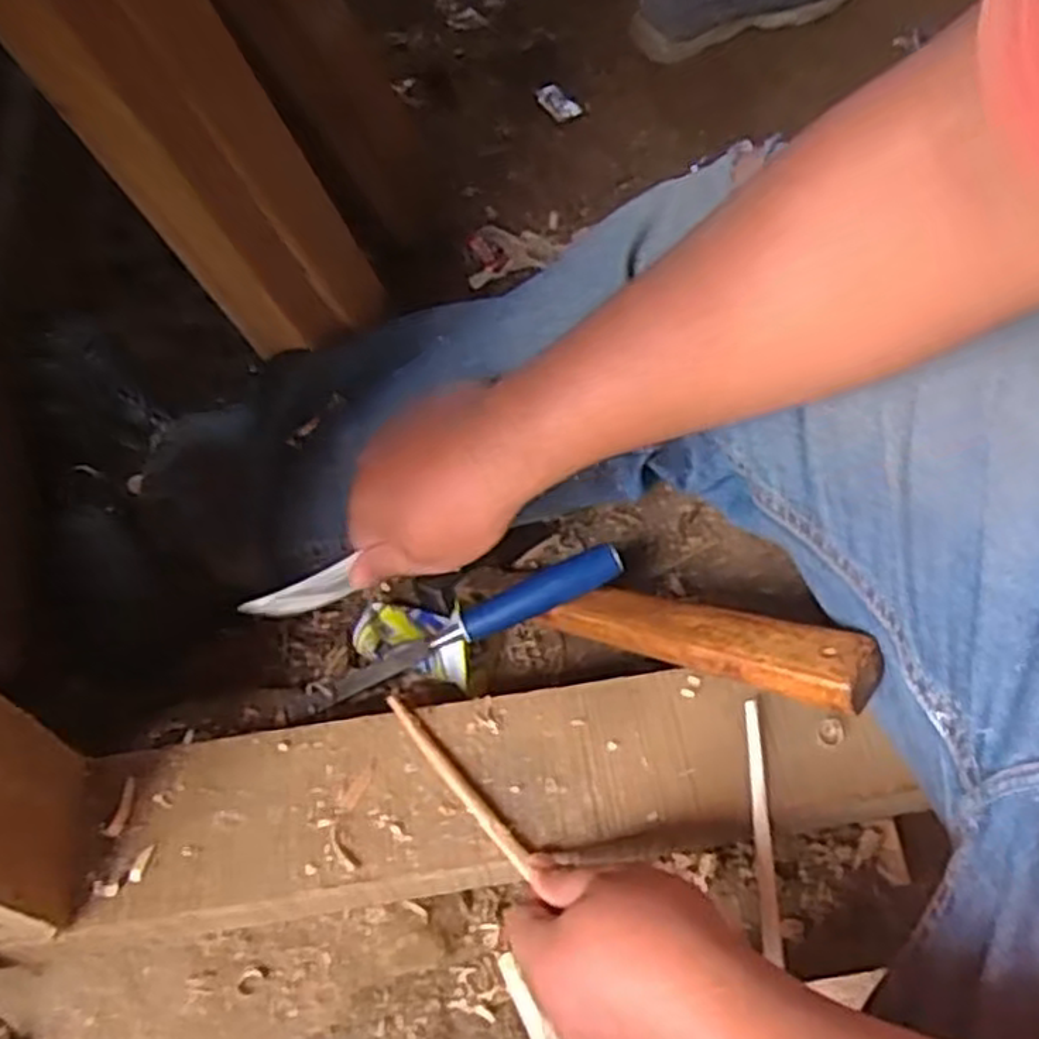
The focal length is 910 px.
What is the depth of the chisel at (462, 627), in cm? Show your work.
Opposite edges: (326, 692), (619, 556)
Actual span ≈ 20.3 cm
Span in the image = √((619 - 326)² + (692 - 556)²) = 323 px
Depth = focal length × actual span / span in the image = 910 × 20.3 / 323 = 57.2 cm
